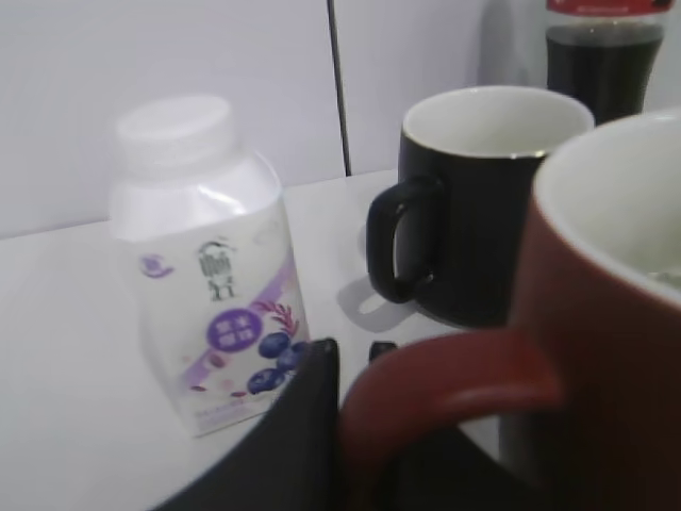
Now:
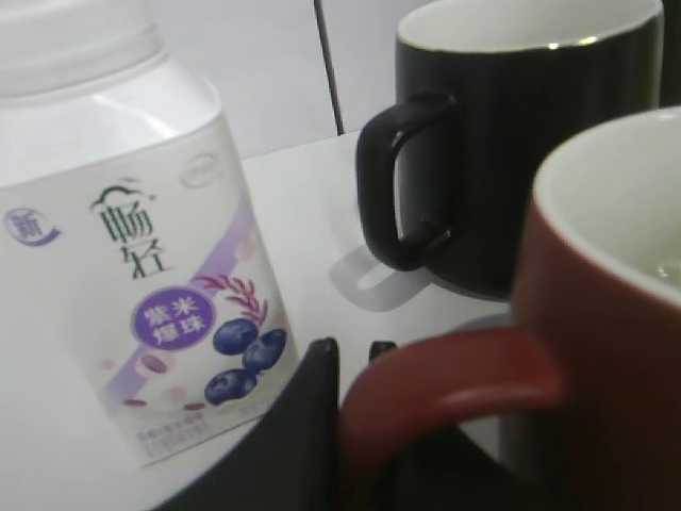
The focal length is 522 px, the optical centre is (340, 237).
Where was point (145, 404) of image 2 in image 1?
[205, 390]
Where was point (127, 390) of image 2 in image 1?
[194, 378]
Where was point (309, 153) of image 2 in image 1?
[321, 191]
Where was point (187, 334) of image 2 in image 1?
[242, 341]
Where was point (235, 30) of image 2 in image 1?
[268, 87]
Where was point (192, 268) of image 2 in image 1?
[251, 296]
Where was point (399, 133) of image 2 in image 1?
[401, 205]
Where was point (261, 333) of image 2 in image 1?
[291, 344]
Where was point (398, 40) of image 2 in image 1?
[402, 133]
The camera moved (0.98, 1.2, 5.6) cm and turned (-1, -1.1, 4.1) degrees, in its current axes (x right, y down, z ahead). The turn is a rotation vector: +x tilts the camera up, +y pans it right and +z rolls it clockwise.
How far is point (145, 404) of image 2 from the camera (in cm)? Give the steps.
Match in image 1: (205, 390)
Lens distortion: small
With the camera's turn undone = (205, 390) rotated by (1, 1.1, -4.1) degrees = (227, 388)
Parallax in x = 227 - 145 = 82 px
Pixels from centre = 227 - 340 = -113 px
Depth = (focal length × move right - pixels from centre × move ahead) / parallax = (522 × 0.98 - (-113) × 5.6) / 82 = (511.56 - (-632.8)) / 82 = 1144.36 / 82 = 14.0 cm
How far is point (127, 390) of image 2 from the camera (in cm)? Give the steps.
Match in image 1: (194, 378)
Lens distortion: small
With the camera's turn undone = (194, 378) rotated by (1, 1.1, -4.1) degrees = (215, 377)
Parallax in x = 215 - 127 = 88 px
Pixels from centre = 215 - 340 = -125 px
Depth = (focal length × move right - pixels from centre × move ahead) / parallax = (522 × 0.98 - (-125) × 5.6) / 88 = (511.56 - (-700)) / 88 = 1211.56 / 88 = 13.8 cm
